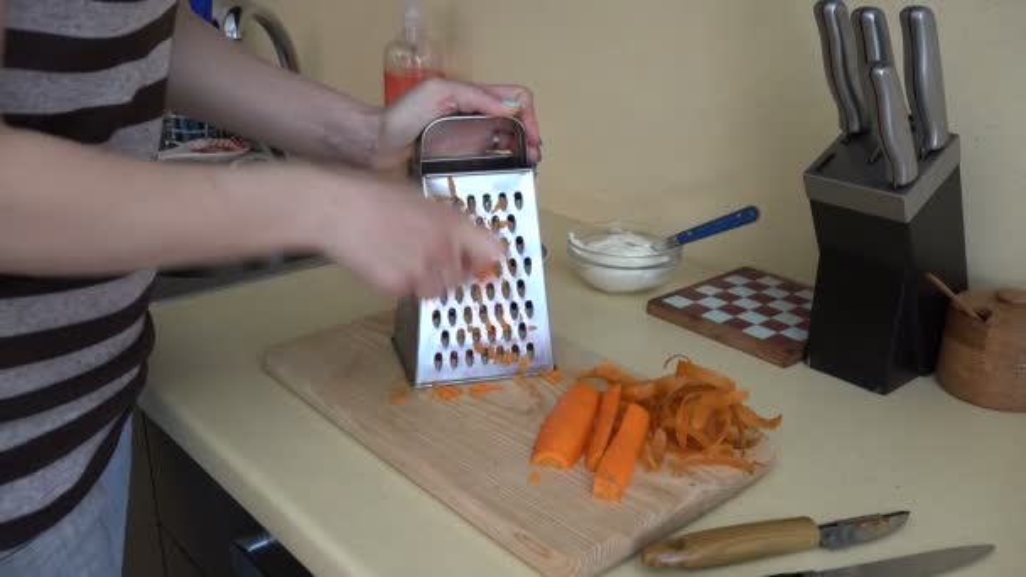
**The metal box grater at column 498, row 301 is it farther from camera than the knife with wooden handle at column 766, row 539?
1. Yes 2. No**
1

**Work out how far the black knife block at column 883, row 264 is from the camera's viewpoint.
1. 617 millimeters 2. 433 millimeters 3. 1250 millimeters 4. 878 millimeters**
3

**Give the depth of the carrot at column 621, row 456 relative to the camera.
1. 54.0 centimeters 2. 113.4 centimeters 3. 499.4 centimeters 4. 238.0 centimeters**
2

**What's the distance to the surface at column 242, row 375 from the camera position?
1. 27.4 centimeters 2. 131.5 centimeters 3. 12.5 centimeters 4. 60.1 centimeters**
2

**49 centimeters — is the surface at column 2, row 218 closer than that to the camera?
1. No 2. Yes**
1

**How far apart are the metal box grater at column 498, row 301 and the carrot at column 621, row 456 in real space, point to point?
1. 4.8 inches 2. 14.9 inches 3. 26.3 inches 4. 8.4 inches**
4

